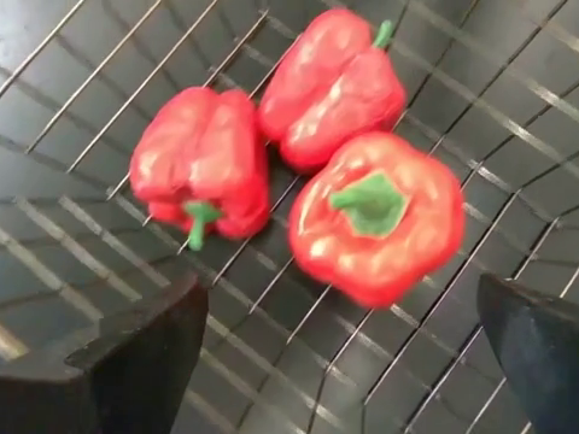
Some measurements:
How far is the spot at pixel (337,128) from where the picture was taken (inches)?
7.5 in.
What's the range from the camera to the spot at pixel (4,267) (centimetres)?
25.2 cm.
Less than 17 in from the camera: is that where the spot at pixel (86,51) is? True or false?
True.
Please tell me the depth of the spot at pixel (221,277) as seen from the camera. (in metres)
0.243 m.
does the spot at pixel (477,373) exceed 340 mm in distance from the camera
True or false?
False.
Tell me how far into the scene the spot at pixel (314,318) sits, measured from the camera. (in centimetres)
23.6 cm.
